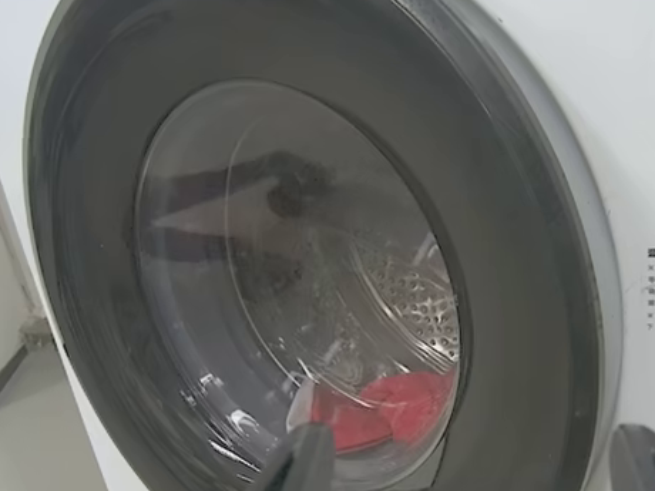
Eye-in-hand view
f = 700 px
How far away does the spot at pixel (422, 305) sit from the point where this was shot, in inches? about 19.2 in
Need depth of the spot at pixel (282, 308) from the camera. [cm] about 58.2 cm
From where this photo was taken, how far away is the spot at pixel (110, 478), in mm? about 679 mm
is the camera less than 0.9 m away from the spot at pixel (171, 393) yes
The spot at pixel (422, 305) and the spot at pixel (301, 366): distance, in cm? about 15.2 cm
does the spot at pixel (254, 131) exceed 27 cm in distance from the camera yes
